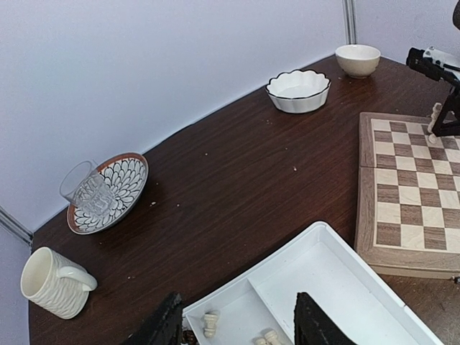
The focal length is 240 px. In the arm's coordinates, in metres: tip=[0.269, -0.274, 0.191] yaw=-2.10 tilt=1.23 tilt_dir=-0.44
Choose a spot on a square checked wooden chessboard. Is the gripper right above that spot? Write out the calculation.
Square checked wooden chessboard: at (407, 229)
Where the gripper would land: (280, 344)
Gap right in the image ≈ 0.166 m
Gap up in the image ≈ 0.096 m
Image right, in the arm's axes = (cos(yaw), sin(yaw)) = (cos(-2.10), sin(-2.10)) = (-0.505, -0.863)
Image up, in the arm's axes = (-sin(yaw), cos(yaw)) = (0.863, -0.505)
Move = gap right × image right + gap up × image up = 0.166 × (-0.505, -0.863) + 0.096 × (0.863, -0.505) = (-0.001, -0.192) m
Target = tip + move = (0.269, -0.274) + (-0.001, -0.192) = (0.268, -0.466) m
Length of the move = √((-0.001)² + (-0.192)²) = 0.192 m
Lined up (within 0.02 m)? 0.192 ≥ 0.02, so no
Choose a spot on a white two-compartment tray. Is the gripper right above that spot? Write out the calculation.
White two-compartment tray: at (317, 264)
Where the gripper would land: (280, 344)
Gap right in the image ≈ 0.051 m
Gap up in the image ≈ 0.089 m
Image right, in the arm's axes = (cos(yaw), sin(yaw)) = (cos(-2.10), sin(-2.10)) = (-0.505, -0.863)
Image up, in the arm's axes = (-sin(yaw), cos(yaw)) = (0.863, -0.505)
Move = gap right × image right + gap up × image up = 0.051 × (-0.505, -0.863) + 0.089 × (0.863, -0.505) = (0.051, -0.089) m
Target = tip + move = (0.269, -0.274) + (0.051, -0.089) = (0.320, -0.363) m
Length of the move = √(0.051² + (-0.089)²) = 0.103 m
Lined up (within 0.02 m)? 0.103 ≥ 0.02, so no
